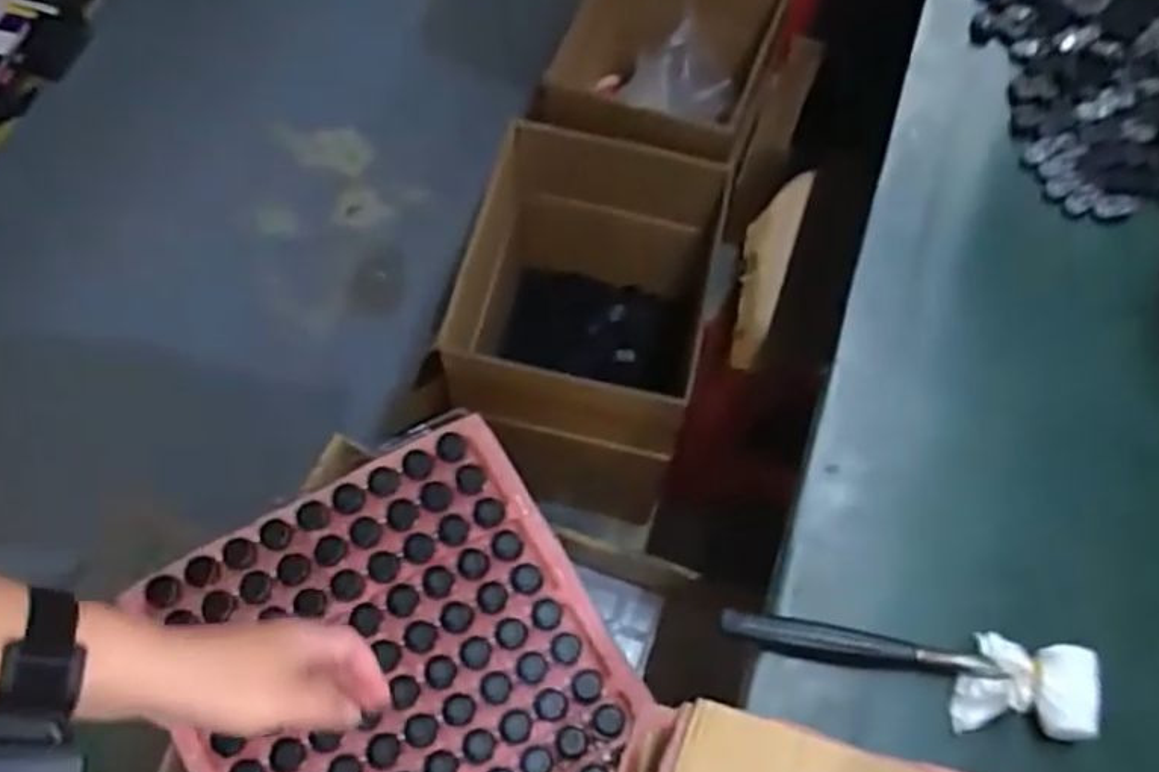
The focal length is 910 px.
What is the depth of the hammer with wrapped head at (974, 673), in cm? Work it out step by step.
Opposite edges: (723, 635), (1101, 678)
Actual span ≈ 24.9 cm
Apparent span = √((1101 - 723)² + (678 - 635)²) = 380 px
Depth = focal length · actual span / apparent span = 910 · 24.9 / 380 = 59.6 cm
